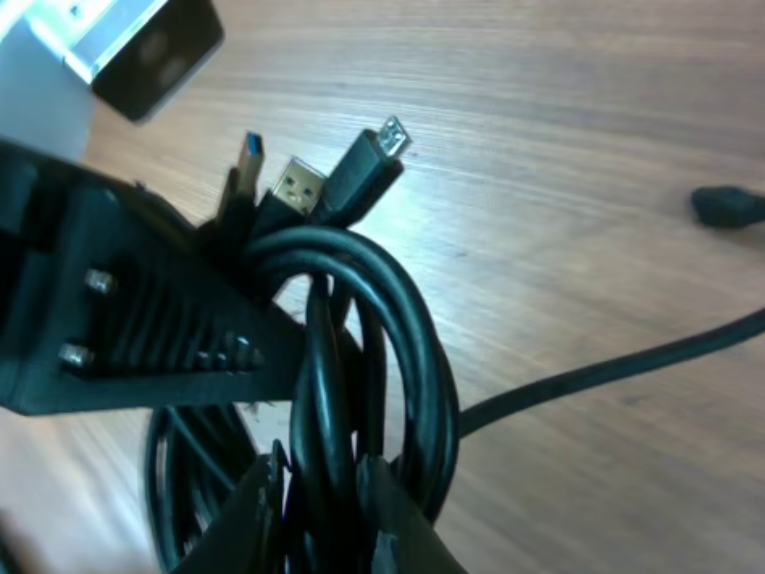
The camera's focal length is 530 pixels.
To be in line with the plug at (733, 208), the fingertips should slide 8.1in right.
From where the picture was taken, the plug at (733, 208) is about 10.2in away.
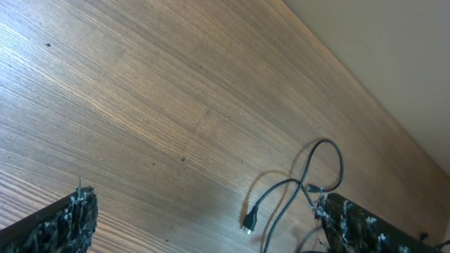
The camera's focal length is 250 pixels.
To be in line with the plug at (251, 218), the fingertips should slide 2.9in right.
From where the picture was taken, the plug at (251, 218) is about 18.8in away.
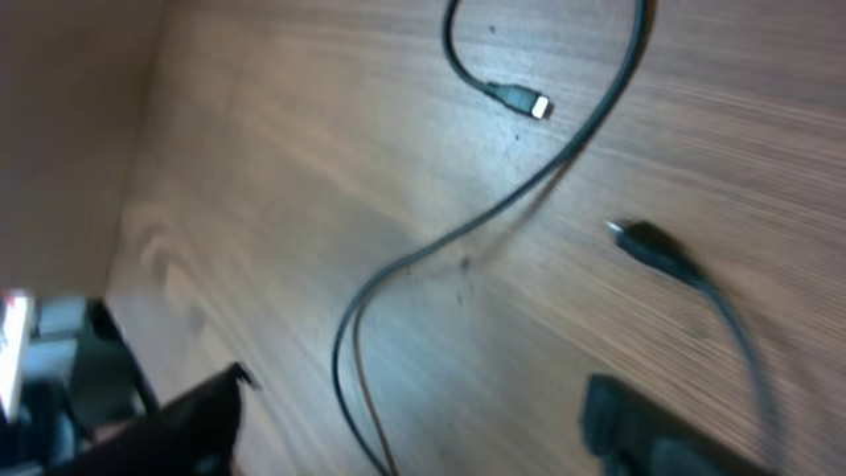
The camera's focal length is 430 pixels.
To be in line with the plug at (641, 238), the fingertips should slide 4.6in right.
From where the picture was taken, the plug at (641, 238) is about 8.8in away.
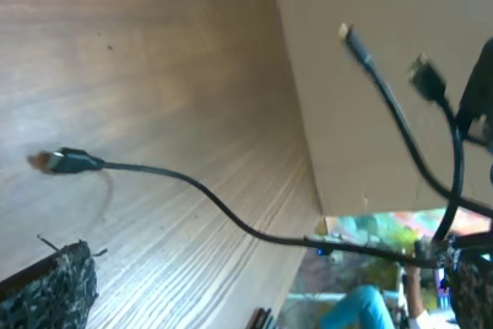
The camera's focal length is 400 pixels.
To be in line with the plug at (70, 161), the fingertips should slide 6.9in left.
From where the picture was taken, the plug at (70, 161) is about 13.0in away.
